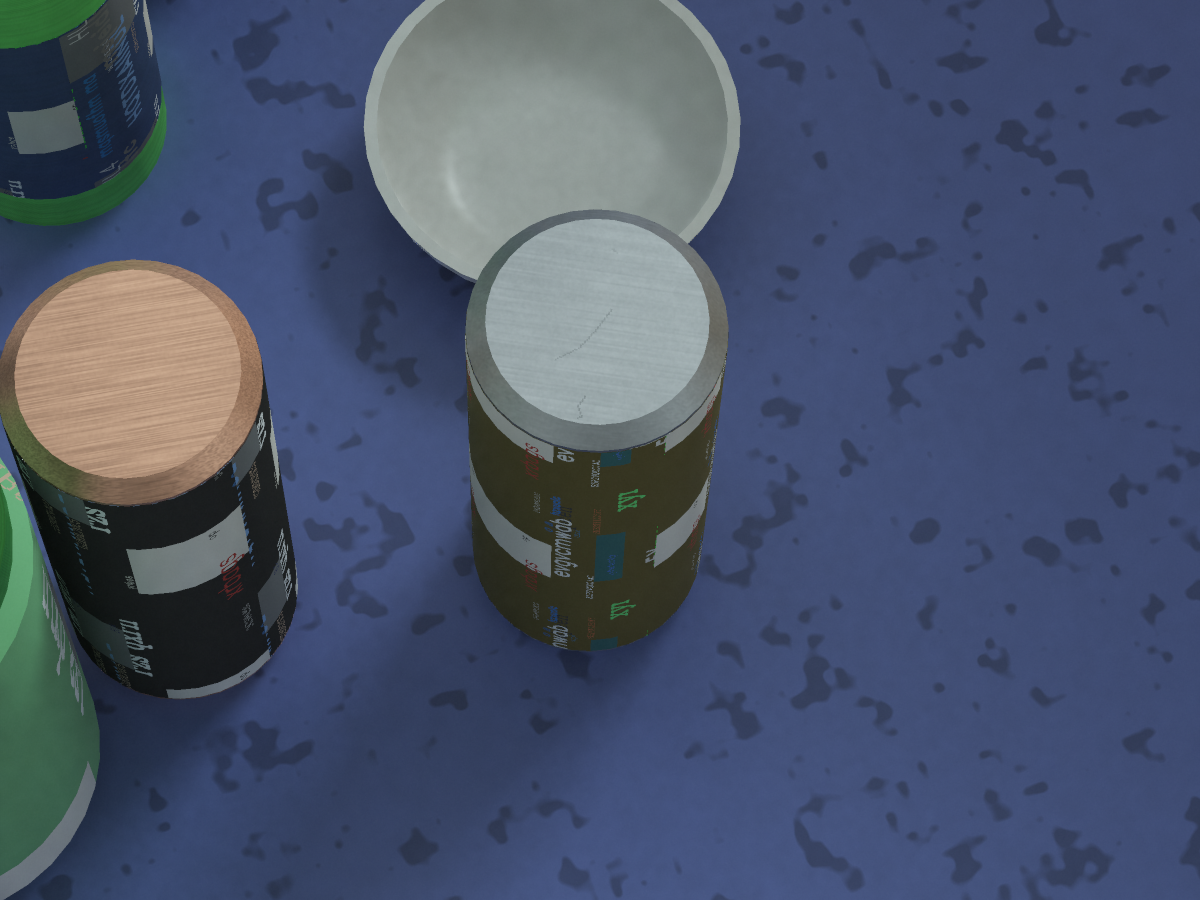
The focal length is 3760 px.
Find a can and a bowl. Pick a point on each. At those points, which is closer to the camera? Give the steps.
Can: pixel (153, 474), depth ≈ 74.0 cm
Bowl: pixel (547, 120), depth ≈ 91.5 cm
Depths: 74.0 < 91.5
Closer to the camera: can
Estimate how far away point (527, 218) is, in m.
0.91
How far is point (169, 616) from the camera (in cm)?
80.5
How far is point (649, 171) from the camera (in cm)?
91.0
